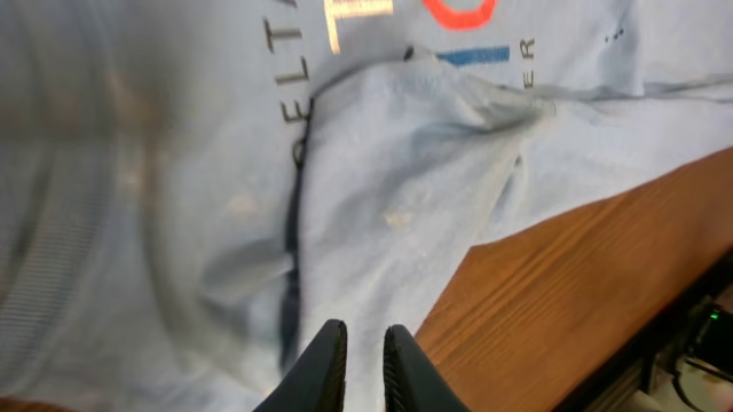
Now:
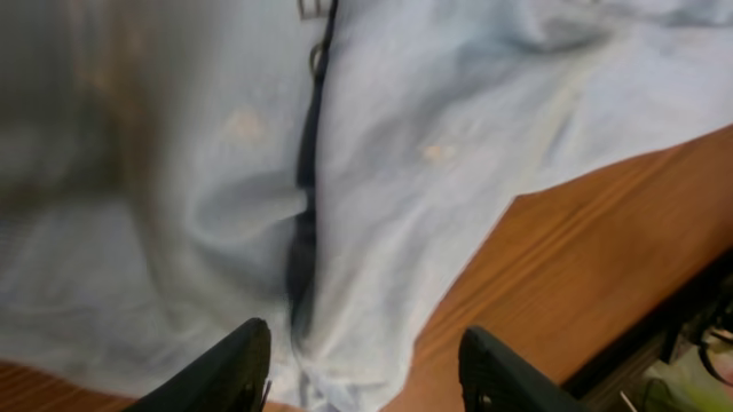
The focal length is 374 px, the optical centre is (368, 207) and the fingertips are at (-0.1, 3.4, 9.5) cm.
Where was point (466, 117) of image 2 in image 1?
[420, 189]
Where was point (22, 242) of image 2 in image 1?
[69, 305]
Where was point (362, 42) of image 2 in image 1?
[332, 139]
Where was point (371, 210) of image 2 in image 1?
[344, 268]
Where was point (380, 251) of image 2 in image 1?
[354, 300]
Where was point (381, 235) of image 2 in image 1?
[354, 287]
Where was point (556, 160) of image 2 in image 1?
[504, 216]
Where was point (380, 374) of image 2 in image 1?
[361, 407]
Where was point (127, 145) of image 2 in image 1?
[150, 227]
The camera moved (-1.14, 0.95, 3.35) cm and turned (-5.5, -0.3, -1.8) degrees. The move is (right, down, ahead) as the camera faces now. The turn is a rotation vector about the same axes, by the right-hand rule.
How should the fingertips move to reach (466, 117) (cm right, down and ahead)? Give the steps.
Match in image 1: (420, 189)
Lens distortion: small
Corrected for the turn = (420, 189) rotated by (5.5, 0.3, 1.8) degrees = (424, 154)
Shift in x = 424 − 466 = -42 px
Pixels from centre = 424 − 368 = 56 px
Depth = (focal length × move right − pixels from centre × move ahead) / shift = (374 × (-1.14) − 56 × 3.35) / (-42) = (-426.36 − 187.6) / (-42) = -613.96 / (-42) = 14.6 cm
Right of the camera = (x − centre x) × depth / focal length = (466 − 368) × 14.6 / 374 = 3.8 cm
Down from the camera = (y − centre y) × depth / focal length = (117 − 207) × 14.6 / 374 = -3.5 cm
From the fingertips = (right, down, depth) − fingertips = (3.8, -3.5, 14.6) − (-0.1, 3.4, 9.5) = (3.9, -6.9, 5.1) cm
Would closing now pinch that exact spot? no
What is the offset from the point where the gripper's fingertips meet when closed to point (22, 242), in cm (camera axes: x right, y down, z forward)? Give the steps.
Match in image 1: (69, 305)
Lens distortion: small
Corrected for the turn = (69, 305) rotated by (5.5, 0.3, 1.8) degrees = (75, 258)
Shift in x = 75 − 22 = 53 px
Pixels from centre = 75 − 368 = -293 px
Depth = (focal length × move right − pixels from centre × move ahead) / shift = (374 × (-1.14) − (-293) × 3.35) / 53 = (-426.36 − (-981.55)) / 53 = 555.19 / 53 = 10.5 cm
Right of the camera ≈ -9.9 cm
Down from the camera ≈ 1.0 cm
From the fingertips = (right, down, depth) − fingertips = (-9.9, 1.0, 10.5) − (-0.1, 3.4, 9.5) = (-9.8, -2.4, 1.0) cm
Would closing now pinch that exact spot? no
